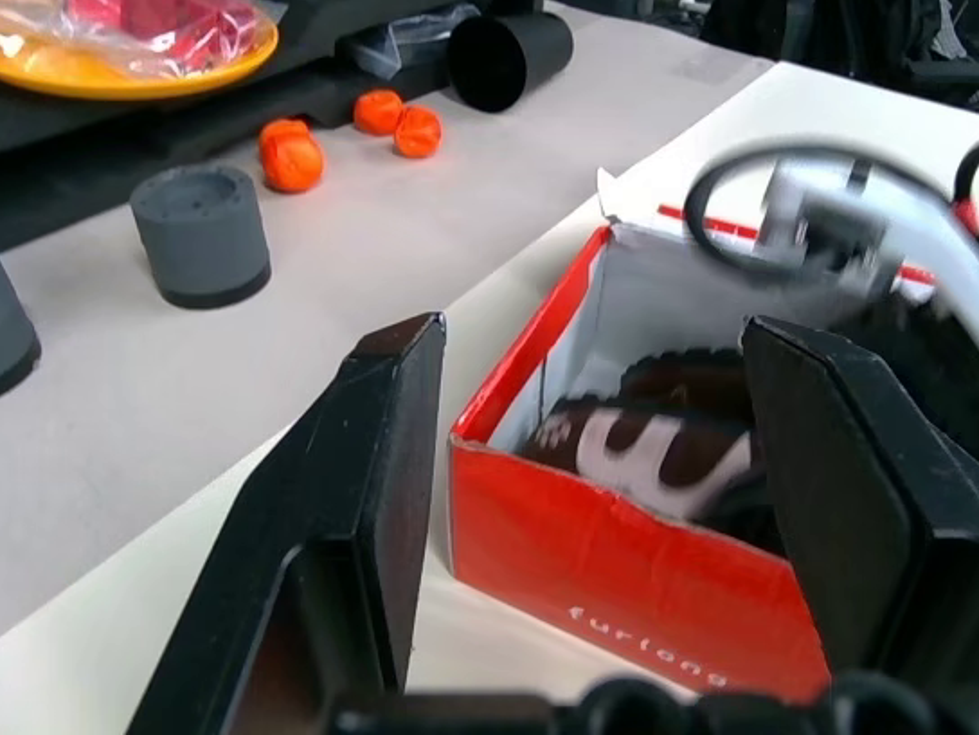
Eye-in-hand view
Would a gripper entering from the right border of the photo reach the grey cylinder seen at column 198, row 213 sooner than one entering from the left border?
Answer:
No.
From the camera's view, which of left or right makes the statement 'the shoebox seen at column 693, row 604 lies to the ___ of the grey cylinder seen at column 198, row 213' true?
Answer:
Right.
Would the grey cylinder seen at column 198, row 213 need a longer hook than the shoebox seen at column 693, row 604 to pull it in to the camera?
Answer:
Yes.
To lose sight of the shoebox seen at column 693, row 604 as quickly as possible by panning, which way should the camera go, right or left?
Answer:
Left.
